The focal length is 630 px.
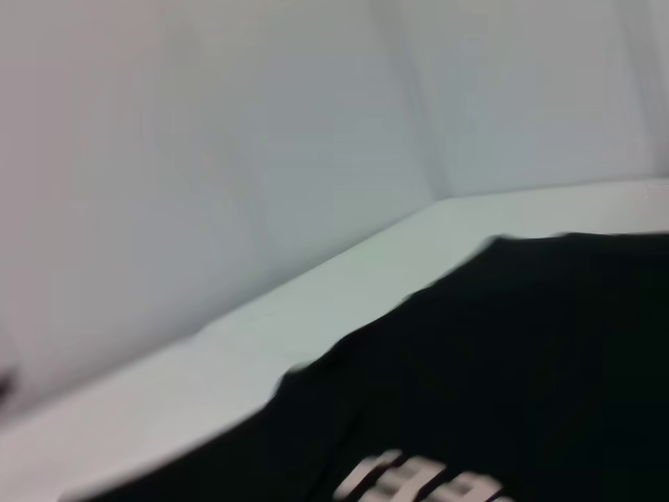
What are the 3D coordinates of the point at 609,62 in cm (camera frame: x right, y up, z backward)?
(38.8, 27.6, -92.4)

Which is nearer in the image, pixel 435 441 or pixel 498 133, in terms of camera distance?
pixel 435 441

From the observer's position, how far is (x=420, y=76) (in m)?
1.110

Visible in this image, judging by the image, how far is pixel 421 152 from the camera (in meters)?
1.126

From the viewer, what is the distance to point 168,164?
0.822 meters

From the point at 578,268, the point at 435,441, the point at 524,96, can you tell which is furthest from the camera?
the point at 524,96

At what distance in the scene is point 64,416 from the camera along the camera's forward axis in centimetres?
63.0

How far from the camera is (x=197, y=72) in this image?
83.7 centimetres

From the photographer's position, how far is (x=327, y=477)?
0.424 m

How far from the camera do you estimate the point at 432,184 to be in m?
1.150

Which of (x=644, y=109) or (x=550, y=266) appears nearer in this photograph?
(x=550, y=266)

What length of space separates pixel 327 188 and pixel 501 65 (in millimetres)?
350

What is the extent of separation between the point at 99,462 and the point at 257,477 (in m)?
0.159

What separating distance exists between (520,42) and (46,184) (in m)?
0.720

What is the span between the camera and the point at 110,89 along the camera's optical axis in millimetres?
765

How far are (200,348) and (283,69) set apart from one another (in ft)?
1.418

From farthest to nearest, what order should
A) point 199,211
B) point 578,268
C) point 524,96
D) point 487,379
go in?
1. point 524,96
2. point 199,211
3. point 578,268
4. point 487,379

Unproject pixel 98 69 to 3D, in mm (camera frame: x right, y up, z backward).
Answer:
(-286, 216, -754)

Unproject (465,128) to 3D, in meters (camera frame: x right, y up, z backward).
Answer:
(0.221, 0.222, -1.128)

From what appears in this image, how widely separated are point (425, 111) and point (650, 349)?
0.725m

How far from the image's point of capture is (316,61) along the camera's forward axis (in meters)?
0.962

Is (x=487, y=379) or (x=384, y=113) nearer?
(x=487, y=379)

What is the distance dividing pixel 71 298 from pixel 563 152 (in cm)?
75.9
